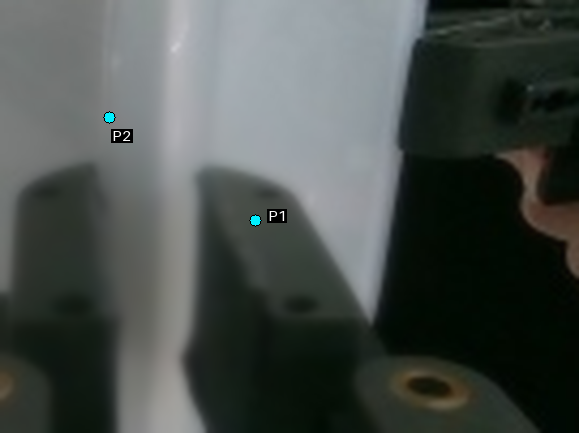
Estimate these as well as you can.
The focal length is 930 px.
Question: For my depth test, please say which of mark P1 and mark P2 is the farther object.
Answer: Mark P2

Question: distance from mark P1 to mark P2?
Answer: About 3.3 centimetres

